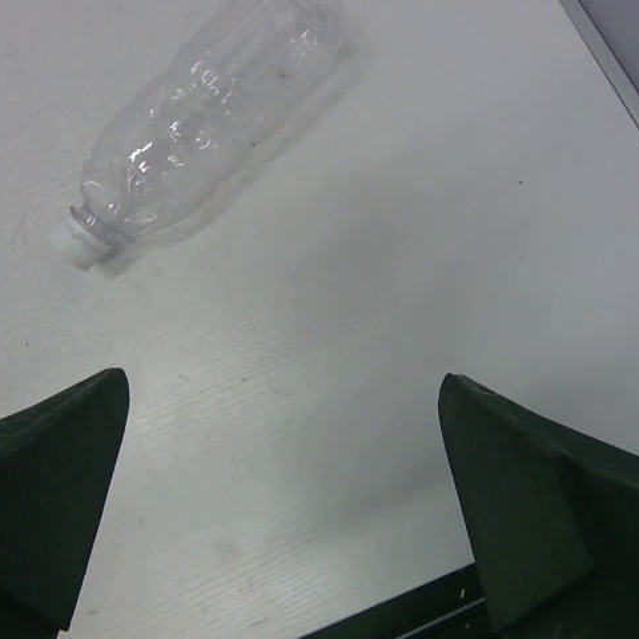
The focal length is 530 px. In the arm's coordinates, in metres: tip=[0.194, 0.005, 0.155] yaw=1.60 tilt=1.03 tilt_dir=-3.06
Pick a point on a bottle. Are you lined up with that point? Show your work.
Bottle: pixel (252, 63)
Where the gripper would land, going straight down: (309, 393)
Offset right in the image ≈ -0.032 m
Offset up in the image ≈ 0.194 m
Image right, in the arm's axes = (cos(yaw), sin(yaw)) = (cos(1.60), sin(1.60)) = (-0.029, 1.000)
Image up, in the arm's axes = (-sin(yaw), cos(yaw)) = (-1.000, -0.029)
Move = offset right × image right + offset up × image up = -0.032 × (-0.029, 1.000) + 0.194 × (-1.000, -0.029) = (-0.193, -0.038) m
Target = tip + move = (0.194, 0.005) + (-0.193, -0.038) = (0.001, -0.033) m
Distance to move = √((-0.193)² + (-0.038)²) = 0.197 m
Lined up (within 0.02 m)? 0.197 ≥ 0.02, so no
